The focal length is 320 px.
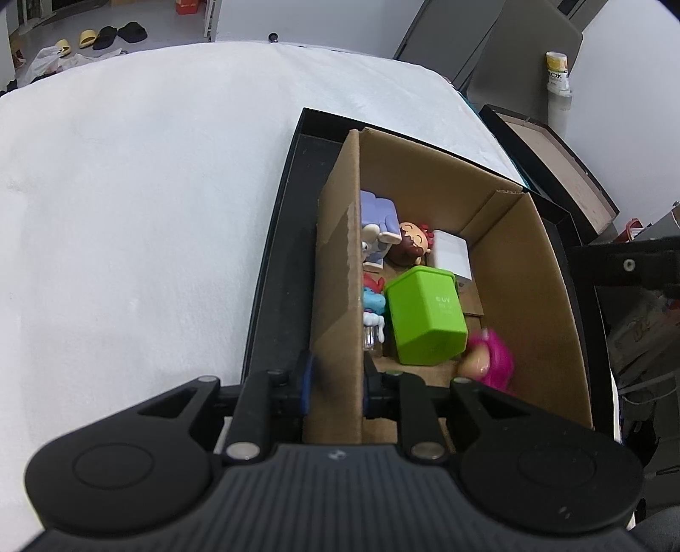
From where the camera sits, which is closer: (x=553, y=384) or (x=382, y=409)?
(x=382, y=409)

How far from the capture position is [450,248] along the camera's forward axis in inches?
10.42

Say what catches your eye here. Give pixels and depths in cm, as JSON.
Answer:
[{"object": "cardboard box", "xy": [340, 263], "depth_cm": 16.0}]

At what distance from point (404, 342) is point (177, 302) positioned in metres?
0.161

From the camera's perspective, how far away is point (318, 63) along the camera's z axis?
413 mm

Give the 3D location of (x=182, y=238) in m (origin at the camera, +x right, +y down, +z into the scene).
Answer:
(-0.123, -0.036, 0.230)

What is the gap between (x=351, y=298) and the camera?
5.27 inches

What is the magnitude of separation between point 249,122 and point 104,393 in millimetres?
300

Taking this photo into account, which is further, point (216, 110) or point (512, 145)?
point (512, 145)

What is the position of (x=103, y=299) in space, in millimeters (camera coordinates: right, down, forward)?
(-173, 13, 188)

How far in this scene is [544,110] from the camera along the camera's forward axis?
2.319ft

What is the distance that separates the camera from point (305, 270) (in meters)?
0.250

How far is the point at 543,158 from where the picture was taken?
1.976ft

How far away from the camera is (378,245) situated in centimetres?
23.1

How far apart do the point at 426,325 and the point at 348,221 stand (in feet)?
0.266

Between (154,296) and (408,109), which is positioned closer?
(154,296)

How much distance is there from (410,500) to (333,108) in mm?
417

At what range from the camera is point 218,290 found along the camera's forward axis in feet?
0.729
